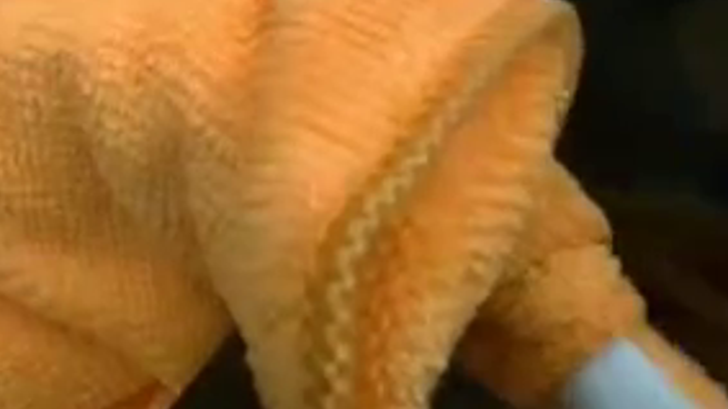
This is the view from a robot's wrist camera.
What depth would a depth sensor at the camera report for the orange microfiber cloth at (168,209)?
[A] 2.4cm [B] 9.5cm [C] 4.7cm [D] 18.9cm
[B]
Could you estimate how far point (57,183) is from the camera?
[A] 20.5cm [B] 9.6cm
[B]
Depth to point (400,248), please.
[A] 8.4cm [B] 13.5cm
[A]
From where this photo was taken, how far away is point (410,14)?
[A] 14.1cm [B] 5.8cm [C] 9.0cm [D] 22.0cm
[C]
